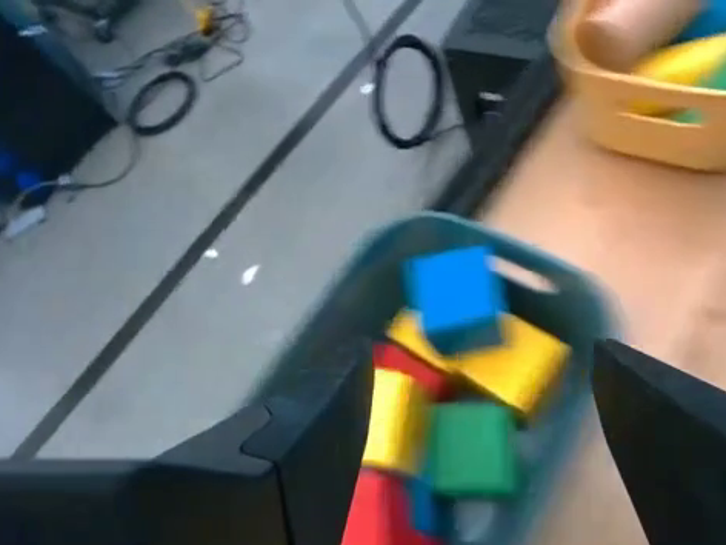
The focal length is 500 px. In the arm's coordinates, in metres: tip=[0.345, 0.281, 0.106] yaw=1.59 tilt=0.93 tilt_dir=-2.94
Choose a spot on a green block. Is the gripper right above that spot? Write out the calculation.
Green block: pixel (472, 461)
Where the gripper would land: (520, 450)
Gap right in the picture: about -0.016 m
Gap up in the picture: about -0.004 m
Picture right, in the arm's axes = (cos(yaw), sin(yaw)) = (cos(1.59), sin(1.59)) = (-0.019, 1.000)
Picture up, in the arm's axes = (-sin(yaw), cos(yaw)) = (-1.000, -0.019)
Move = gap right * picture right + gap up * picture up = -0.016 * (-0.019, 1.000) + (-0.004) * (-1.000, -0.019) = (0.004, -0.016) m
Goal = tip + move = (0.345, 0.281) + (0.004, -0.016) = (0.349, 0.265) m
Distance to move = sqrt(0.004^2 + (-0.016)^2) = 0.016 m
Lined up (within 0.02 m)? 0.016 < 0.02, so yes
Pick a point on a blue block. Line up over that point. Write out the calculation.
Blue block: pixel (452, 279)
Where the gripper would land: (520, 450)
Gap right in the picture: about -0.015 m
Gap up in the picture: about 0.049 m
Picture right, in the arm's axes = (cos(yaw), sin(yaw)) = (cos(1.59), sin(1.59)) = (-0.019, 1.000)
Picture up, in the arm's axes = (-sin(yaw), cos(yaw)) = (-1.000, -0.019)
Move = gap right * picture right + gap up * picture up = -0.015 * (-0.019, 1.000) + 0.049 * (-1.000, -0.019) = (-0.049, -0.016) m
Goal = tip + move = (0.345, 0.281) + (-0.049, -0.016) = (0.296, 0.265) m
Distance to move = sqrt((-0.049)^2 + (-0.016)^2) = 0.052 m
Lined up before the move (within 0.02 m)? 0.052 >= 0.02, so no
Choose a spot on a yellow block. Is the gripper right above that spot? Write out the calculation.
Yellow block: pixel (397, 422)
Where the gripper would land: (520, 450)
Gap right in the picture: about -0.034 m
Gap up in the picture: about 0.003 m
Picture right, in the arm's axes = (cos(yaw), sin(yaw)) = (cos(1.59), sin(1.59)) = (-0.019, 1.000)
Picture up, in the arm's axes = (-sin(yaw), cos(yaw)) = (-1.000, -0.019)
Move = gap right * picture right + gap up * picture up = -0.034 * (-0.019, 1.000) + 0.003 * (-1.000, -0.019) = (-0.002, -0.034) m
Goal = tip + move = (0.345, 0.281) + (-0.002, -0.034) = (0.343, 0.247) m
Distance to move = sqrt((-0.002)^2 + (-0.034)^2) = 0.034 m
Lined up (within 0.02 m)? 0.034 >= 0.02, so no
